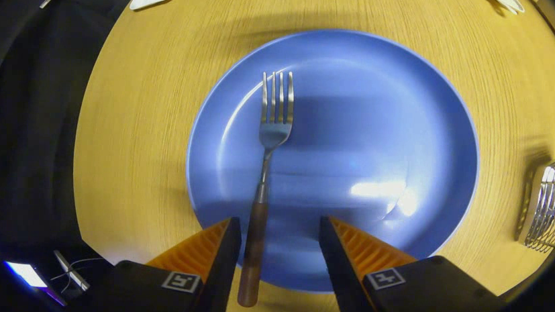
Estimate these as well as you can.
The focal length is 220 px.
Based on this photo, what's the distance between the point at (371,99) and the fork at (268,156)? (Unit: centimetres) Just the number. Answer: 8.7
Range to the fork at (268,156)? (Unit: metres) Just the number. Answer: 0.157
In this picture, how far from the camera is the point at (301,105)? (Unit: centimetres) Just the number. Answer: 15.5
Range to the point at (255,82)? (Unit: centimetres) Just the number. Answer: 15.7
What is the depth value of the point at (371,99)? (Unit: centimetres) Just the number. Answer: 14.1
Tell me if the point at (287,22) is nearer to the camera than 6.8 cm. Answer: no
